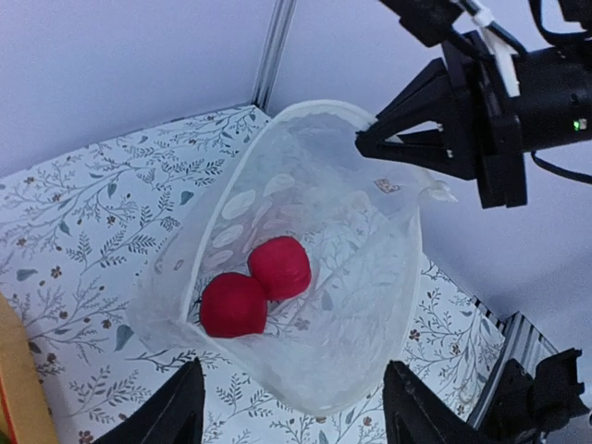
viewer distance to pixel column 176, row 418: 0.068 m
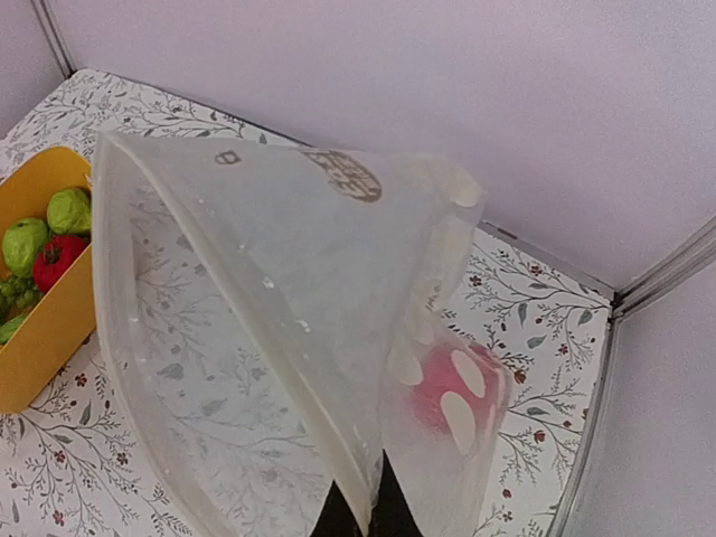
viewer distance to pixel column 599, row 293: 0.463 m
